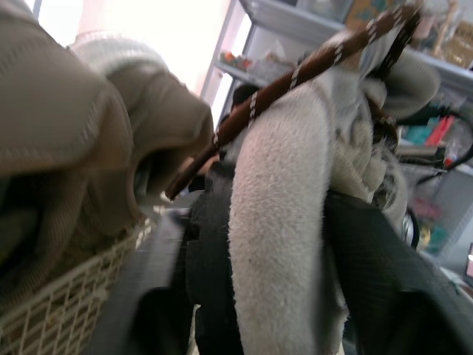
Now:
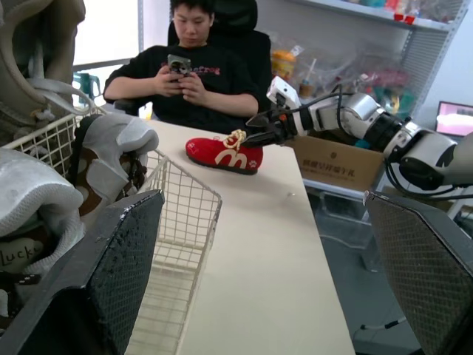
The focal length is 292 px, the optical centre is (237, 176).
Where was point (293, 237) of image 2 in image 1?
out of view
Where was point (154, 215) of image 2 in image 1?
on the gripper
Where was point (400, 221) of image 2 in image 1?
on the gripper
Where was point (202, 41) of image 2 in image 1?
hidden
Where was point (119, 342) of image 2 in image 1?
on the gripper
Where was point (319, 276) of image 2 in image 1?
out of view
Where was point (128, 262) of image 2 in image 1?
on the gripper
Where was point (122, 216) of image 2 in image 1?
on the gripper
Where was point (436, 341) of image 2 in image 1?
on the gripper
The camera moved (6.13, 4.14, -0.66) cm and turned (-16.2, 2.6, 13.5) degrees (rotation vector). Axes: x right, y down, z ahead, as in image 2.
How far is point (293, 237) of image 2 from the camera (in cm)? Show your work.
Same point in image 1: out of view, so can't triangulate
Depth ≈ 45.5 cm
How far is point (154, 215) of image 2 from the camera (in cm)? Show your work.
Same point in image 1: it moves with the camera, so can't triangulate
Depth ≈ 9.1 cm
